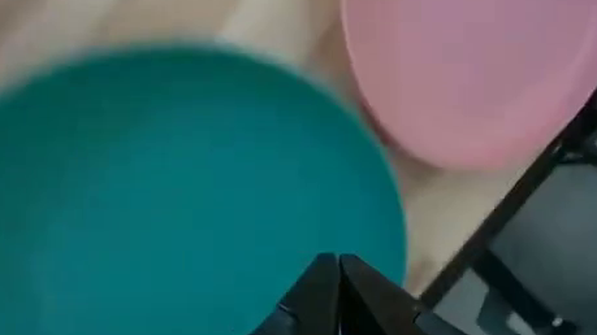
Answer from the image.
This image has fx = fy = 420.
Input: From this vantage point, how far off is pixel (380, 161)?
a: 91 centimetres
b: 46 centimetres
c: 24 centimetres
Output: c: 24 centimetres
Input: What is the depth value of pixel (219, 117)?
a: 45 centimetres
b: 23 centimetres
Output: b: 23 centimetres
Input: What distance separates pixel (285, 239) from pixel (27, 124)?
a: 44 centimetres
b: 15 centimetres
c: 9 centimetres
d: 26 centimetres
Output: b: 15 centimetres
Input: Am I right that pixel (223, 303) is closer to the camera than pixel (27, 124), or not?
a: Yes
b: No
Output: b: No
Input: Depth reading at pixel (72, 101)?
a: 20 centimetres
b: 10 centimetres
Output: a: 20 centimetres
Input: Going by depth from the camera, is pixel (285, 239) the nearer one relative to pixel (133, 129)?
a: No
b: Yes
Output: a: No
